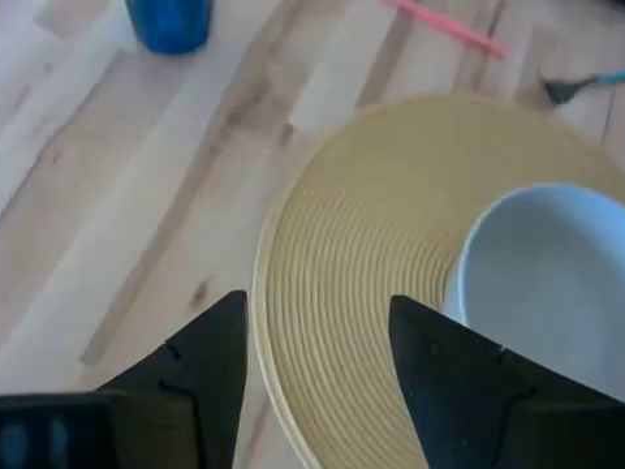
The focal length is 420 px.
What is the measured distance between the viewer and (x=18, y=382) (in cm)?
24.0

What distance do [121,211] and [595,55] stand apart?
0.480 metres

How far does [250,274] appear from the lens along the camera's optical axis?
0.293m

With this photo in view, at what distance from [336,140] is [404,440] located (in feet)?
0.733

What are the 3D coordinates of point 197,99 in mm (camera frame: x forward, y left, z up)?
(331, 92, 107)

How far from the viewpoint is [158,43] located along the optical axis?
1.078ft

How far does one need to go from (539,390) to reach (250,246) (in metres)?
0.250

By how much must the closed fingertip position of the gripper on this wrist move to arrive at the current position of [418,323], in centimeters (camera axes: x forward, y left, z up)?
(-2.1, -1.9, 0.2)

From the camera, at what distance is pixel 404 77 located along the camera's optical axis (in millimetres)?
383

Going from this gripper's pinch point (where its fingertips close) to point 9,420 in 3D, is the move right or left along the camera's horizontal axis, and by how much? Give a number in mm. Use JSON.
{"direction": "left", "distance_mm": 28}

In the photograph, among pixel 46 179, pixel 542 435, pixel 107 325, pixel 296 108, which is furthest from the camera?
pixel 296 108

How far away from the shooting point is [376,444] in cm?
27.3

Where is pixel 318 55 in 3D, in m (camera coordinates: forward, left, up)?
(0.372, -0.005, 0.157)

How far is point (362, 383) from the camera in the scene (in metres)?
0.284

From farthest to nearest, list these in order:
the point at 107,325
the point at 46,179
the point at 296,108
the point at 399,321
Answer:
the point at 296,108 → the point at 46,179 → the point at 107,325 → the point at 399,321

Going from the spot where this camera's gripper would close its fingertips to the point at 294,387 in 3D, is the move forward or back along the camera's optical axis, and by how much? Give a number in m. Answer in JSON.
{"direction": "forward", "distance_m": 0.163}

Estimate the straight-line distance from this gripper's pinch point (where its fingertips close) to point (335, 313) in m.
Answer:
0.189

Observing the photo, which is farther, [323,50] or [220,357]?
[323,50]

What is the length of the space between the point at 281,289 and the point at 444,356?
0.219m

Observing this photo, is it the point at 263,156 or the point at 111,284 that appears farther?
the point at 263,156

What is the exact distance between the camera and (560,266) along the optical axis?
0.334 metres

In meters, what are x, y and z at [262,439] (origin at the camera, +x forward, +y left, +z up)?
(0.260, 0.031, -0.128)

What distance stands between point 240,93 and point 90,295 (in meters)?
0.193

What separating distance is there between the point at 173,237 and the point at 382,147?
18.0cm

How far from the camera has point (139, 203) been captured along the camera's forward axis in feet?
0.960

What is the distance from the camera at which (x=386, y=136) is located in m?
0.353

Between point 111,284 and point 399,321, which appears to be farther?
point 111,284
